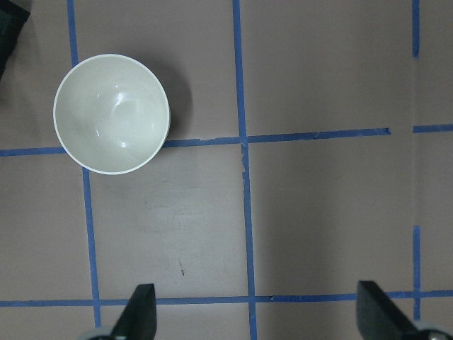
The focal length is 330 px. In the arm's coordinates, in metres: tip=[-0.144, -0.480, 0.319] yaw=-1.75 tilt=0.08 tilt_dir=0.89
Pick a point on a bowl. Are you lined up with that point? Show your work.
Bowl: at (112, 110)
Going straight down, the gripper lands at: (251, 195)
Gap right in the picture: about -0.201 m
Gap up in the picture: about 0.126 m
Picture right, in the arm's axes = (cos(yaw), sin(yaw)) = (cos(-1.75), sin(-1.75)) = (-0.178, -0.984)
Picture up, in the arm's axes = (-sin(yaw), cos(yaw)) = (0.984, -0.178)
Move = gap right * picture right + gap up * picture up = -0.201 * (-0.178, -0.984) + 0.126 * (0.984, -0.178) = (0.160, 0.175) m
Target = tip + move = (-0.144, -0.480) + (0.160, 0.175) = (0.016, -0.305) m
Distance to move = sqrt(0.160^2 + 0.175^2) = 0.237 m
Lined up (within 0.02 m)? 0.237 >= 0.02, so no
